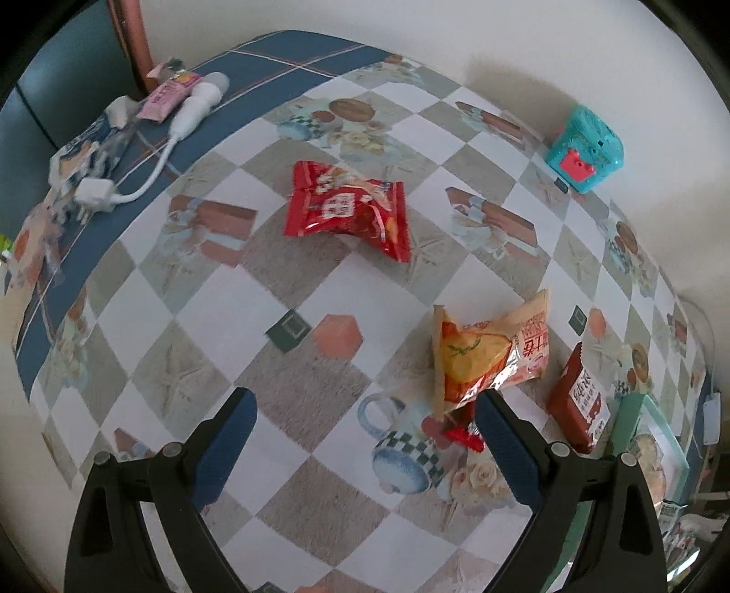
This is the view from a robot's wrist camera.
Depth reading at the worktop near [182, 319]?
around 16.7 centimetres
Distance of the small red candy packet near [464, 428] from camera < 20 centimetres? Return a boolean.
true
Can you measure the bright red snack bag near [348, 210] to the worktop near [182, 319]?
around 13.5 centimetres
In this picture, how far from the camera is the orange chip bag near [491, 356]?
around 14.2 centimetres
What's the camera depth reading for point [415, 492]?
around 15.4 centimetres
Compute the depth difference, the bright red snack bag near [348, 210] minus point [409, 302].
around -3.3 centimetres
